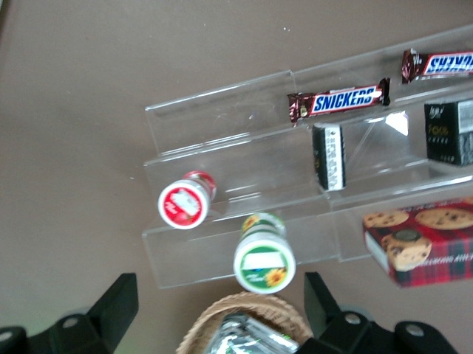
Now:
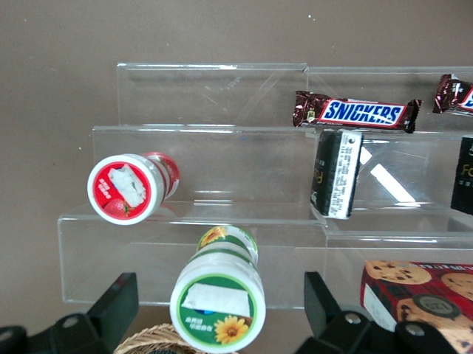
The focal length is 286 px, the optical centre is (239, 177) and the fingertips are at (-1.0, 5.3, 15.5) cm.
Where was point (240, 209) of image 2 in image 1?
[266, 198]
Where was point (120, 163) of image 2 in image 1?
[176, 188]
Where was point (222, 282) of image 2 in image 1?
[263, 249]
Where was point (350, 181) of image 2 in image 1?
[339, 161]
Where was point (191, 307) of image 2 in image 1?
[248, 268]
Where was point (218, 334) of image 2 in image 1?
[268, 281]
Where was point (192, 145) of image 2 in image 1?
[218, 159]
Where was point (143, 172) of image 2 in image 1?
[193, 190]
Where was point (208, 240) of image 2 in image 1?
[248, 226]
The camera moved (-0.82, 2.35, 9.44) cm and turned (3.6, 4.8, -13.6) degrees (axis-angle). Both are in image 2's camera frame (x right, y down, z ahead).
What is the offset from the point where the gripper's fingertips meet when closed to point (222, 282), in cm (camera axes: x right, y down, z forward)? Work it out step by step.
Match in image 1: (263, 249)
Lens distortion: small
Without the rotation = (263, 249) rotated by (-3.6, -4.8, 13.6) degrees = (219, 269)
Shift in y = 269 - 282 = -13 px
Pixels from centre = 269 - 177 = 92 px
Depth = (focal length · move down - pixels from centre · move ahead) / shift = (286 · 2.35 - 92 · 9.44) / (-13) = (672.1 - 868.48) / (-13) = -196.38 / (-13) = 15.1 cm
Right of the camera = (x - centre x) · depth / focal length = (222 - 239) · 15.1 / 286 = -0.9 cm
Down from the camera = (y - centre y) · depth / focal length = (282 - 177) · 15.1 / 286 = 5.5 cm
From the fingertips = (right, down, depth) - fingertips = (-0.9, 5.5, 15.1) - (-1.0, 5.3, 15.5) = (0.1, 0.2, -0.4) cm
Between the fingers? yes
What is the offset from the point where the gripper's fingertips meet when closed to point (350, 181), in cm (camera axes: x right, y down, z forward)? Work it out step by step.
Match in image 1: (339, 161)
Lens distortion: small
Without the rotation = (339, 161) rotated by (-3.6, -4.8, 13.6) degrees = (312, 200)
Shift in x = 312 - 350 = -38 px
Pixels from centre = 312 - 239 = 73 px
Depth = (focal length · move right - pixels from centre · move ahead) / shift = (286 · (-0.82) - 73 · 9.44) / (-38) = (-234.52 - 689.12) / (-38) = -923.64 / (-38) = 24.3 cm
Right of the camera = (x - centre x) · depth / focal length = (350 - 239) · 24.3 / 286 = 9.4 cm
Down from the camera = (y - centre y) · depth / focal length = (181 - 177) · 24.3 / 286 = 0.3 cm
From the fingertips = (right, down, depth) - fingertips = (9.4, 0.3, 24.3) - (-1.0, 5.3, 15.5) = (10.4, -5.0, 8.8) cm
Between the fingers? no
